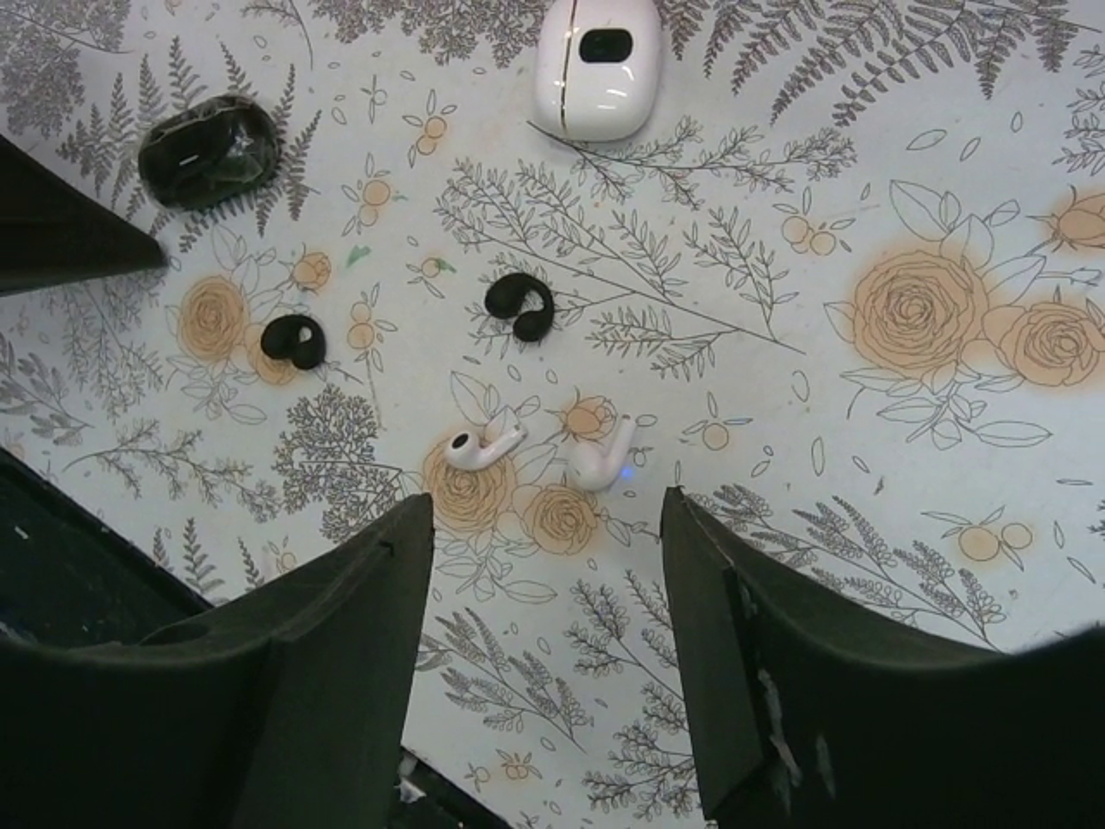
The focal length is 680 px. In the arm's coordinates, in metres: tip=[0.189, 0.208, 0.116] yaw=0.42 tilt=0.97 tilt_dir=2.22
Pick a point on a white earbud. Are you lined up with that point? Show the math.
White earbud: pixel (593, 467)
Where the gripper would land, going straight down: (638, 492)
Error right in the picture ≈ -0.014 m
Error up in the picture ≈ 0.010 m
Picture right, in the arm's axes = (cos(yaw), sin(yaw)) = (cos(0.42), sin(0.42)) = (0.913, 0.408)
Picture up, in the arm's axes = (-sin(yaw), cos(yaw)) = (-0.408, 0.913)
Move = error right × picture right + error up × picture up = -0.014 × (0.913, 0.408) + 0.010 × (-0.408, 0.913) = (-0.017, 0.003) m
Target = tip + move = (0.189, 0.208) + (-0.017, 0.003) = (0.172, 0.211) m
Length of the move = √((-0.017)² + 0.003²) = 0.017 m
Lined up (within 0.02 m)? 0.017 < 0.02, so yes
